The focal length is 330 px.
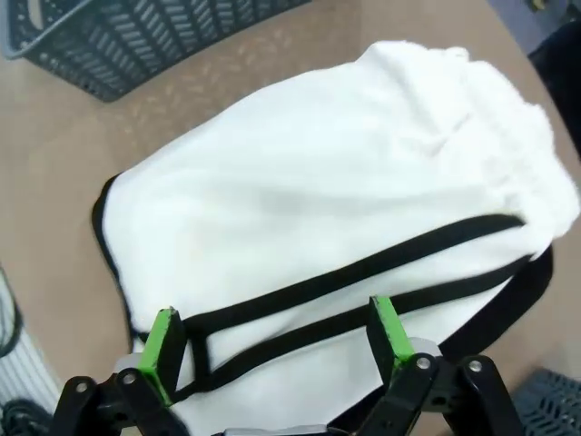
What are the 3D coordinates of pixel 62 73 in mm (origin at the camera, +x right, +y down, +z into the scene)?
(-160, -107, 174)

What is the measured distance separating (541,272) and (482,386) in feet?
0.40

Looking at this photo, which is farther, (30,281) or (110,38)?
(30,281)

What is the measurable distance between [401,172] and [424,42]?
0.20 metres

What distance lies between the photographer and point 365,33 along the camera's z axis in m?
0.26

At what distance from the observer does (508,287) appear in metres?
0.15

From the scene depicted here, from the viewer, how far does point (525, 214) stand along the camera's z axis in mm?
130

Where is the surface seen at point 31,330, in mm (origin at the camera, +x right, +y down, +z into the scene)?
(-262, 106, 248)

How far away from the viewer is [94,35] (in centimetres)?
16.1

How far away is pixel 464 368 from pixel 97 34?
257 millimetres

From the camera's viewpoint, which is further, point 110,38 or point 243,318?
point 110,38

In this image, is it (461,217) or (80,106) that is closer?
(461,217)

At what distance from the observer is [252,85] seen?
25.5cm

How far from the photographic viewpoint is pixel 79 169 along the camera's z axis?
0.823 ft

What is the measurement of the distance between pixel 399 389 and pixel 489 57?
330 mm

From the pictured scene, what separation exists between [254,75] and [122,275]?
0.19 meters

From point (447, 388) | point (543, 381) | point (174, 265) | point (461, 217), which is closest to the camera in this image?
point (447, 388)

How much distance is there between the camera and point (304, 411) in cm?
14.3

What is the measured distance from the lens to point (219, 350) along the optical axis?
0.495 feet

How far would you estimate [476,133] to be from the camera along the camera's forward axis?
14.3cm

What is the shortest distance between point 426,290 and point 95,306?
0.857 feet

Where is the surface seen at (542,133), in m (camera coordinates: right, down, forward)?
(0.136, -0.050, 0.136)

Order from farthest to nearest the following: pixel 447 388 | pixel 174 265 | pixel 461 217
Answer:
pixel 174 265 → pixel 461 217 → pixel 447 388
